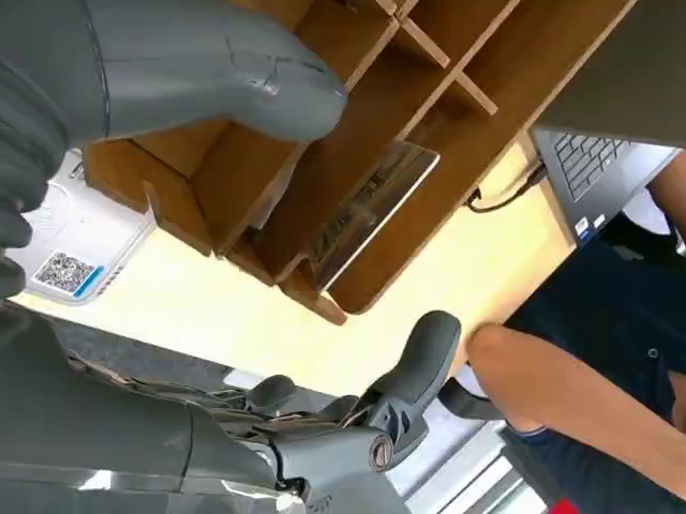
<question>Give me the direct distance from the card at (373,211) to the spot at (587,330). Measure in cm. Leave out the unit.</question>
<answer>62.4</answer>
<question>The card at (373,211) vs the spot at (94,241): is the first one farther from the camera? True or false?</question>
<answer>False.</answer>
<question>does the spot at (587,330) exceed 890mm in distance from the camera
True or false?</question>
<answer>False.</answer>
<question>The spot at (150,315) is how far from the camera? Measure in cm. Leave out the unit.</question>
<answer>30.0</answer>
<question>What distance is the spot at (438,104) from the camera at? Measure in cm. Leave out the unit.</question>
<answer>19.7</answer>
